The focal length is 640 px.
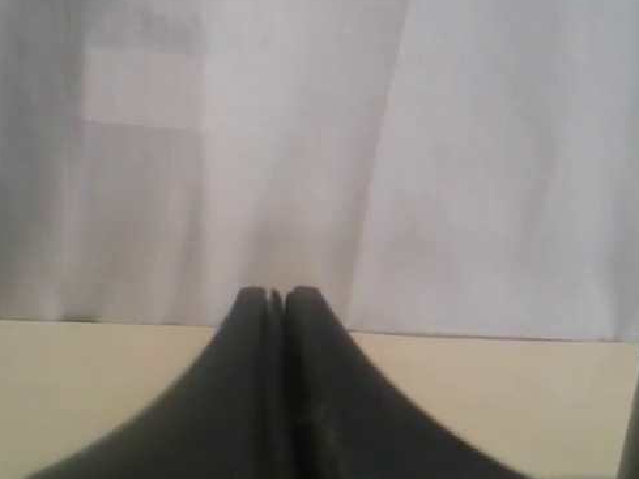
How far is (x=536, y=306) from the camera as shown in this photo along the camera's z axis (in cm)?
78.0

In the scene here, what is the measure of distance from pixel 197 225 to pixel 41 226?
158 mm

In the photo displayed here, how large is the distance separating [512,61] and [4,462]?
0.588 m

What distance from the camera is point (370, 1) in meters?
0.627

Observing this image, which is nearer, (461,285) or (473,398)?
(473,398)

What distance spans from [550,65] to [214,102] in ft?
1.163

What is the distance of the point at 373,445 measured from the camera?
0.224 feet

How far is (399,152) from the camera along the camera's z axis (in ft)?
2.247

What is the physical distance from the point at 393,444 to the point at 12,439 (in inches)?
20.09

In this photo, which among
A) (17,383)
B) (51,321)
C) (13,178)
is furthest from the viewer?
(51,321)

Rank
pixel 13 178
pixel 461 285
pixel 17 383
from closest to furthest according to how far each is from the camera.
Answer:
pixel 17 383 < pixel 13 178 < pixel 461 285

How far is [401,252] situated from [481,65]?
21.7 centimetres

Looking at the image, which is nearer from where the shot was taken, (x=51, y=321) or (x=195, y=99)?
(x=195, y=99)

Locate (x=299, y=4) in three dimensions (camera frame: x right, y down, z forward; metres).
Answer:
(-0.019, -0.230, 0.616)

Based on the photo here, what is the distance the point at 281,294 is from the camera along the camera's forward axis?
0.704 metres

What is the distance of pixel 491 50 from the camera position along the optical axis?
0.666 metres

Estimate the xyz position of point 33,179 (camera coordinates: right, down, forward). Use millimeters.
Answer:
(-285, -60, 629)

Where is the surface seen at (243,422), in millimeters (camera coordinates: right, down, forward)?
(-8, 20, 73)

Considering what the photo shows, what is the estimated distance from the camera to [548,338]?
31.35 inches

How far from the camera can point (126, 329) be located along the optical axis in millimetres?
692

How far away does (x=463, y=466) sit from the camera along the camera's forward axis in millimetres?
64

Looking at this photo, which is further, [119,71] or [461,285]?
[461,285]

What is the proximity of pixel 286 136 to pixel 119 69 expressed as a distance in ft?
0.583
